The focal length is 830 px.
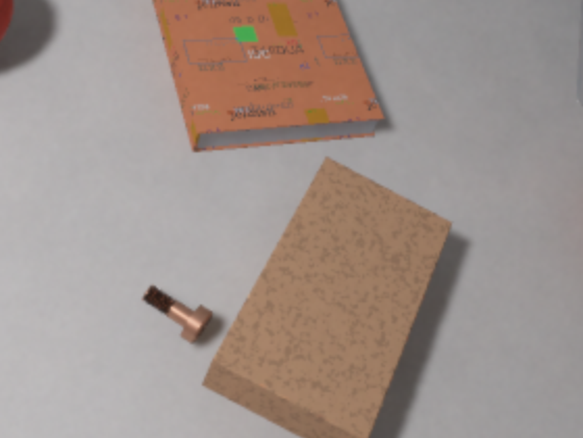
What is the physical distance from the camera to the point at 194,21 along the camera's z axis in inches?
20.44

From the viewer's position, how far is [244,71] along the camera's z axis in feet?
1.67

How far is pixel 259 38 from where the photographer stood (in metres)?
0.53

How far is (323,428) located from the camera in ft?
1.30
